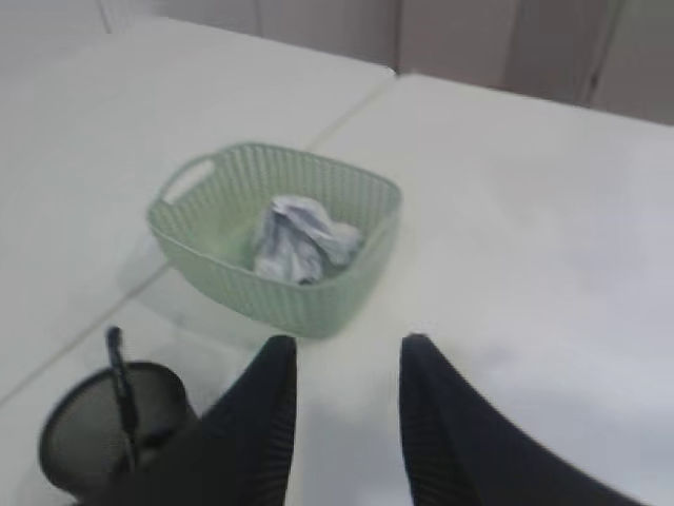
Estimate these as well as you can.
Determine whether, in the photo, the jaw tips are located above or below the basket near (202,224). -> Below.
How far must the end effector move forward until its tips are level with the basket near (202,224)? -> 395 mm.
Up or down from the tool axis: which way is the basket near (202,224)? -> Down.
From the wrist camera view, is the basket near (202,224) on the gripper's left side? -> Yep.
